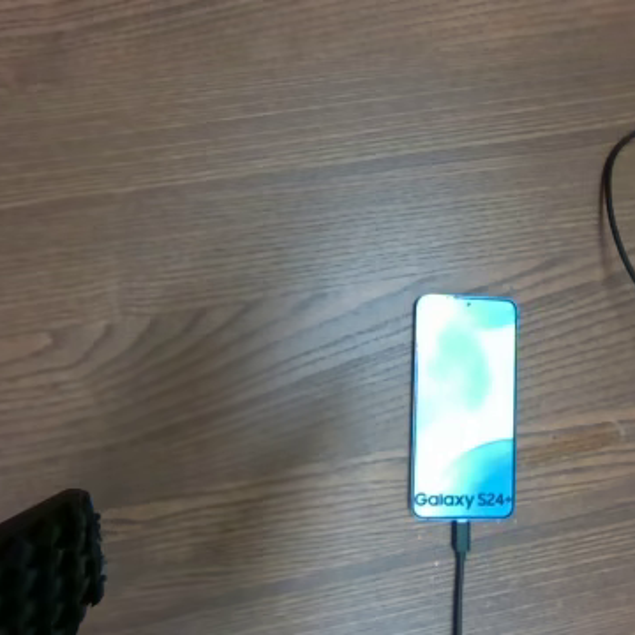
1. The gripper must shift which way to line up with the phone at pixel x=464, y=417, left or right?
right
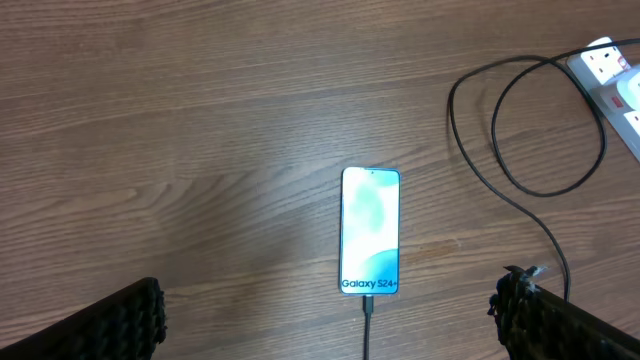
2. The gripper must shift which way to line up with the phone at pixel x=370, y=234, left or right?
right
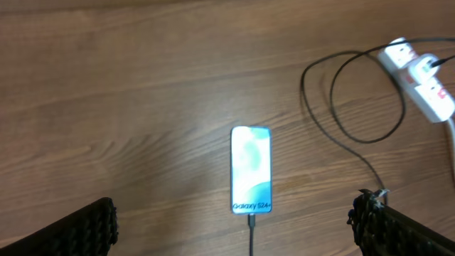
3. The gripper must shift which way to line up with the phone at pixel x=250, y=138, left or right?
right
